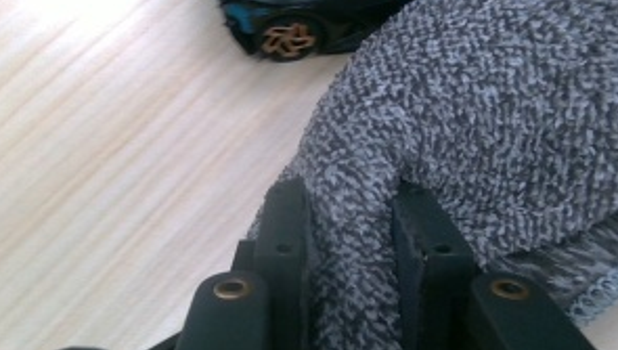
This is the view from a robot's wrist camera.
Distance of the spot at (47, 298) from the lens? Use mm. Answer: 129 mm
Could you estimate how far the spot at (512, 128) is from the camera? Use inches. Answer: 3.4 in
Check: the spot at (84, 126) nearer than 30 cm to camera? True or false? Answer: true
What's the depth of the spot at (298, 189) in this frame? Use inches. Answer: 3.4 in
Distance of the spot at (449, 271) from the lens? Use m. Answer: 0.066 m
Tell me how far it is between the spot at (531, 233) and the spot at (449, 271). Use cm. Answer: 2.9 cm
